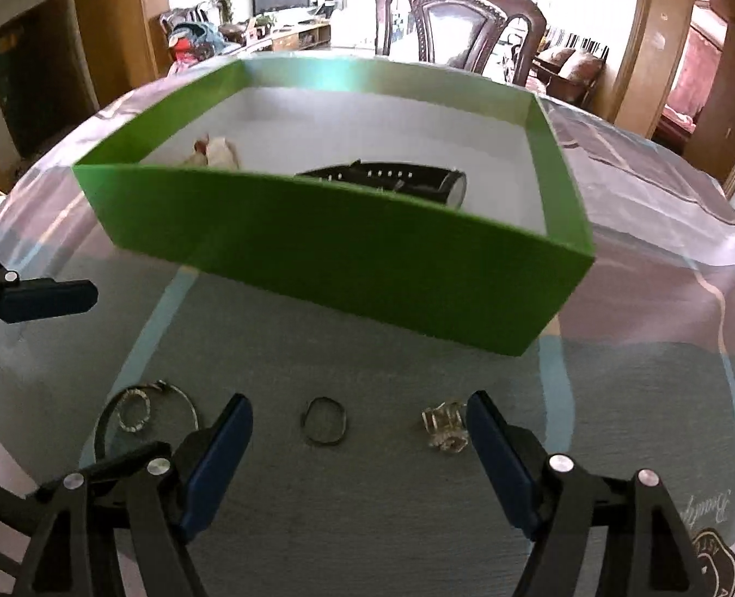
| viewer distance to the spot at (476, 233) | 4.1 inches |
| estimated depth of the spot at (351, 426) | 5.2 inches |
| the spot at (351, 426) distance from the spot at (461, 537) | 2.6 inches |
| distance camera to the spot at (461, 537) | 4.0 inches |
| the spot at (258, 61) z-depth | 9.8 inches |
| the spot at (328, 549) depth estimate | 3.9 inches |
| viewer distance to the spot at (646, 309) | 6.9 inches |
| range to the spot at (339, 235) | 4.9 inches |
